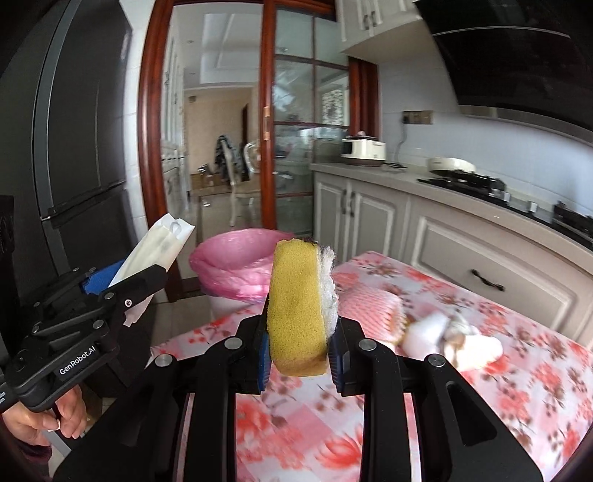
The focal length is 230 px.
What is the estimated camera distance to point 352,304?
31.5 centimetres

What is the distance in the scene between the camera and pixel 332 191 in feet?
4.070

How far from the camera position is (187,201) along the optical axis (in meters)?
3.444

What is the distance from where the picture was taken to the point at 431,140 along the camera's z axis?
111.0cm

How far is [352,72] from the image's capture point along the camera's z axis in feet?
4.358

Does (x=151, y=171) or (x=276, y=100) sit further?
(x=276, y=100)

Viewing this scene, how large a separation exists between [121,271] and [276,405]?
242mm

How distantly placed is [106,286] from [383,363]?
0.192 m

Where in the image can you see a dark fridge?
[74, 148]

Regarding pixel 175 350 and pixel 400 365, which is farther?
pixel 175 350

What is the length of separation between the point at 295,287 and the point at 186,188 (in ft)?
13.225

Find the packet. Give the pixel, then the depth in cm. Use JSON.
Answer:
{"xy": [156, 248], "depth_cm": 14.4}

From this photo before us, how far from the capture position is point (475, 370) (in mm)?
245

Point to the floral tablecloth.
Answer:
[500,371]

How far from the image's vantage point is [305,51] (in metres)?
1.174

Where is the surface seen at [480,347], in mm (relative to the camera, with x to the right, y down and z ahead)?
(279, 157, 242)

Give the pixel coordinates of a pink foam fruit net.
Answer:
[367,308]

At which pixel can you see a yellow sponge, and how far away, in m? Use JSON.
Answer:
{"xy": [297, 308], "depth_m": 0.092}

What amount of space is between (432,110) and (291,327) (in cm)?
149.6

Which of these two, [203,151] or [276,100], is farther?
[203,151]

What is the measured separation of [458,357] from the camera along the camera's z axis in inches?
10.40

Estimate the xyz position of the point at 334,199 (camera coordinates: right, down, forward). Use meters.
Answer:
(0.196, -0.250, 1.236)
